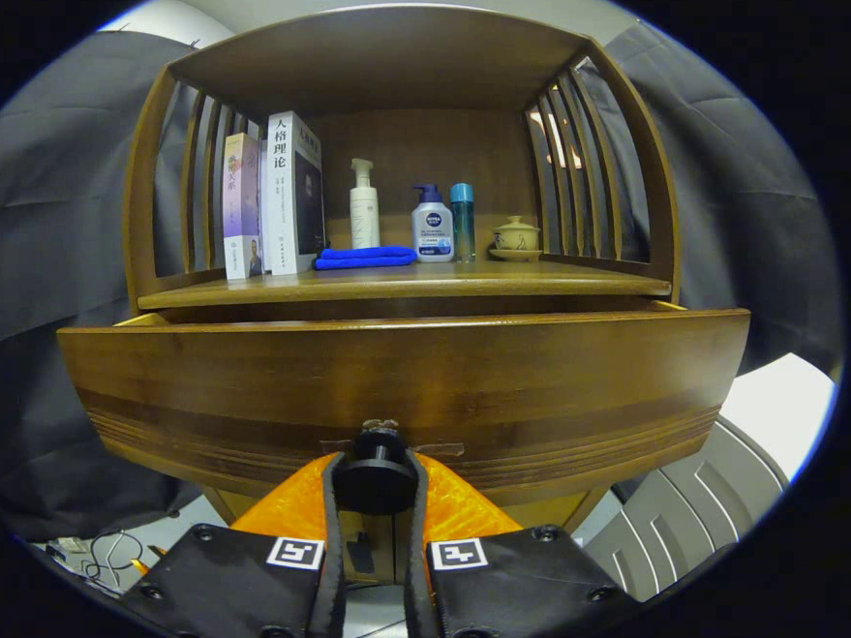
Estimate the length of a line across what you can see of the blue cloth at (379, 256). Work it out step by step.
Physical size ≈ 13.0 cm
Edge pixels: (316, 259), (414, 255)
Size in the image = √((414 - 316)² + (259 - 255)²) = 98 px
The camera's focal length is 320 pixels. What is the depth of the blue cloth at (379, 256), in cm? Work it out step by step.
Distance from the camera = focal length · physical size / size in the image = 320 · 13.0 / 98 = 42.4 cm
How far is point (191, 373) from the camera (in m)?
0.155
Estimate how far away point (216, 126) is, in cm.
33.2
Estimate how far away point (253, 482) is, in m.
0.172
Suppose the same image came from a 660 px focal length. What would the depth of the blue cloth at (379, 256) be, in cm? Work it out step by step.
Distance from the camera = focal length · physical size / size in the image = 660 · 13.0 / 98 = 87.6 cm
